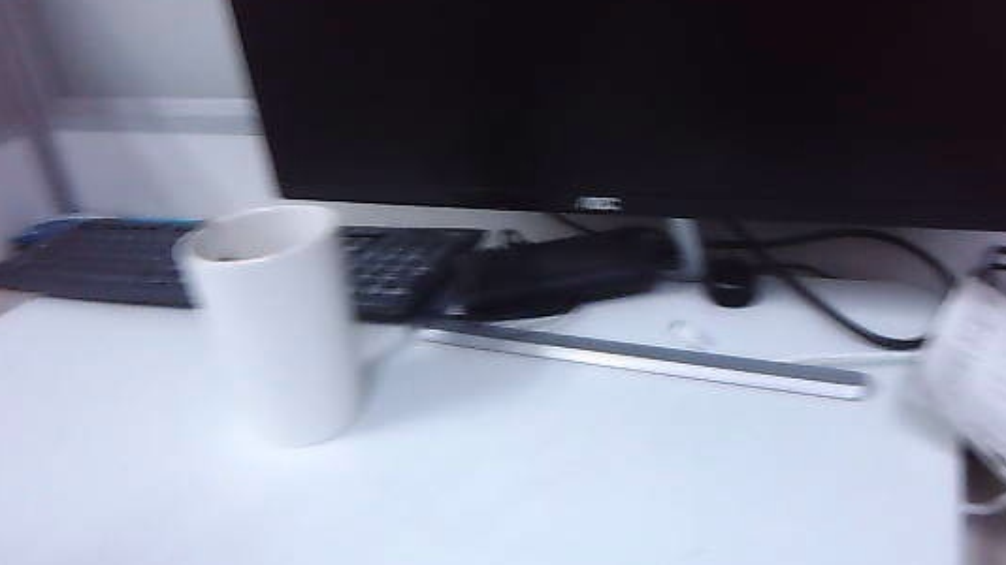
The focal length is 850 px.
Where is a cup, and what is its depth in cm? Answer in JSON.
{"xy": [264, 277], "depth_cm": 44.9}
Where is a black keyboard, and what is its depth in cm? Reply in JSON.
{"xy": [113, 260], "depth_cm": 74.3}
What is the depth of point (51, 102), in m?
0.982
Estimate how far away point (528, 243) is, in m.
0.649
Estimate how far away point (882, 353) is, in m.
0.521
